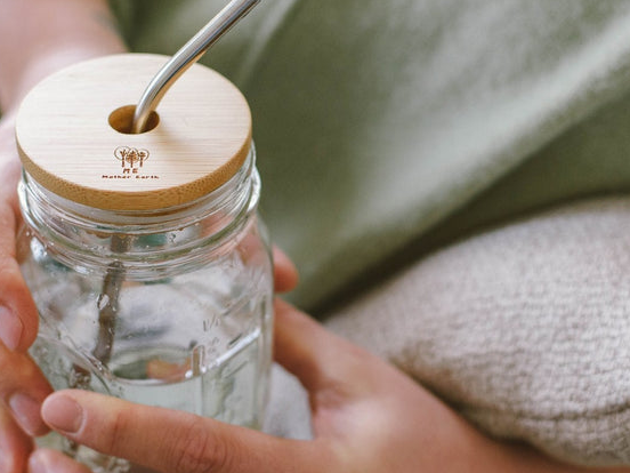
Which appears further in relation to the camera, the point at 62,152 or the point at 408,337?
the point at 408,337

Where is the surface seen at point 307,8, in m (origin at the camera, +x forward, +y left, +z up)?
(0.46, 0.00, 0.11)

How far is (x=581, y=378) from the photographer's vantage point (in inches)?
13.9

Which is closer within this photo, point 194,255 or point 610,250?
point 194,255

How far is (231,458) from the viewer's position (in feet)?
1.03

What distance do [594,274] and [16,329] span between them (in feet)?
0.75

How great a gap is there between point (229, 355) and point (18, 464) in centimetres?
10

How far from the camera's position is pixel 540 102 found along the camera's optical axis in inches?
16.3

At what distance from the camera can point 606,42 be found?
41cm

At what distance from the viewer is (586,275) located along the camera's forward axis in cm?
38

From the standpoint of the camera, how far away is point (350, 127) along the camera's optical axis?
47cm

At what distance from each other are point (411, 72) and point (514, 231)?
0.09 metres

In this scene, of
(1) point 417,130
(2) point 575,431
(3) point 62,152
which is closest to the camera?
(3) point 62,152

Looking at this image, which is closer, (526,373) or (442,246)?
(526,373)

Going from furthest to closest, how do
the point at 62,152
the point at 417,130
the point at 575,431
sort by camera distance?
1. the point at 417,130
2. the point at 575,431
3. the point at 62,152

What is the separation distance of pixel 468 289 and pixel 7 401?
0.65 feet

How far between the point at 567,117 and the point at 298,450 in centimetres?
19

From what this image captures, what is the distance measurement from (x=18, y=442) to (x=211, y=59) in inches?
8.8

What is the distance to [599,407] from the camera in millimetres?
348

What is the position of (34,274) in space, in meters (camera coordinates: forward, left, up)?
(0.35, 0.11, -0.01)

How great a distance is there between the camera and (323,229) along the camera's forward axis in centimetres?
47

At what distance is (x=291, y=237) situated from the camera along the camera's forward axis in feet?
1.59

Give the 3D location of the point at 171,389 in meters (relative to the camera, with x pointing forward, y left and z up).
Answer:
(0.38, 0.06, -0.06)
